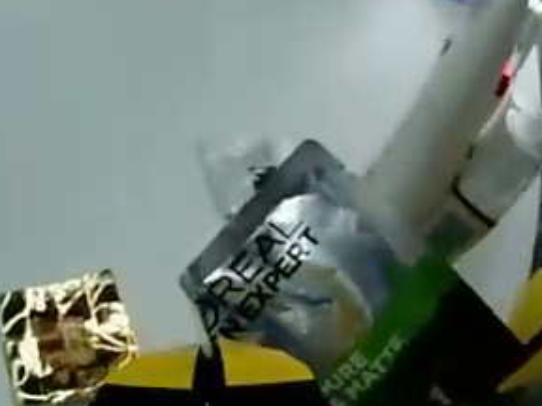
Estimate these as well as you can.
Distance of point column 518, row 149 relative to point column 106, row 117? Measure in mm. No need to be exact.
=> 242 millimetres.
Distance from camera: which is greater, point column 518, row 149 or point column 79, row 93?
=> Point column 79, row 93.
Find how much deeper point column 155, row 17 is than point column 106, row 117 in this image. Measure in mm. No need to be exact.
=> 95 millimetres.
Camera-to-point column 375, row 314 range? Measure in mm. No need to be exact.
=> 137 millimetres.
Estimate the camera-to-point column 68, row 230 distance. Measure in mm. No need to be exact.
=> 192 millimetres.
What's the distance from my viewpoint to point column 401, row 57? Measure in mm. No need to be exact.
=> 426 millimetres.
